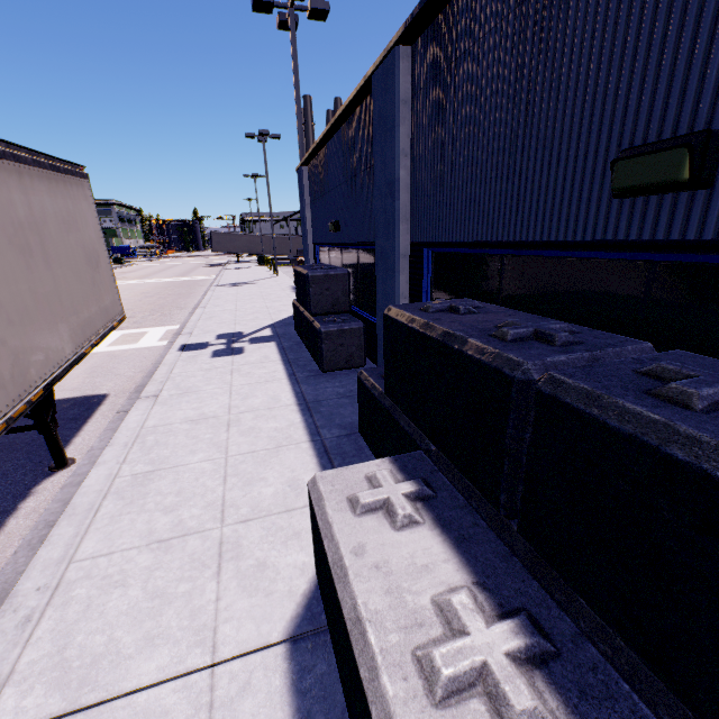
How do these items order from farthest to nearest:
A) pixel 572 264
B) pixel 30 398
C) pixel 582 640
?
pixel 30 398 → pixel 572 264 → pixel 582 640

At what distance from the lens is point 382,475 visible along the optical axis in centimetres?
251

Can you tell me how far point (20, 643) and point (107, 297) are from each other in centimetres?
582

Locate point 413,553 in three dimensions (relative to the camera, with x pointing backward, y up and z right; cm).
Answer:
(-195, -105, 30)

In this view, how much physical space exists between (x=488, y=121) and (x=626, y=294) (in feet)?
7.15

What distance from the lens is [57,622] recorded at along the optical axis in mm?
2641

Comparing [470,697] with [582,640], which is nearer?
[470,697]

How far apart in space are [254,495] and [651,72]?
4.63 metres

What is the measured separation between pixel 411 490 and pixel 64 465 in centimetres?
517

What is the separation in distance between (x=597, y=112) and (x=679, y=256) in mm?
1158

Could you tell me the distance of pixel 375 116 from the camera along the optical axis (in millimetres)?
5547

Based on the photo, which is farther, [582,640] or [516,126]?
[516,126]

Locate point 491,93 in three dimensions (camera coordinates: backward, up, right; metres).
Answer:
(-3.42, 2.52, 1.25)

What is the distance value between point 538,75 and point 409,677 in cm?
402

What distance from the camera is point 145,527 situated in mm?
3510

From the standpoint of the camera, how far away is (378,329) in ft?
22.0

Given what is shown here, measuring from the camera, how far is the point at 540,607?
1645mm

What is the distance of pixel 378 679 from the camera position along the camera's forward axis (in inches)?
55.6

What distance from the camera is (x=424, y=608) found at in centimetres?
166

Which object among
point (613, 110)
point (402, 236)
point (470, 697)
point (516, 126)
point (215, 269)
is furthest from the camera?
point (215, 269)

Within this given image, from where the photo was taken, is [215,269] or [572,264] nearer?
[572,264]

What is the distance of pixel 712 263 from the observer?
2047 mm

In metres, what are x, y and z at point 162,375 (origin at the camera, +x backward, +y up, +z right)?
(-7.52, -0.34, -4.13)
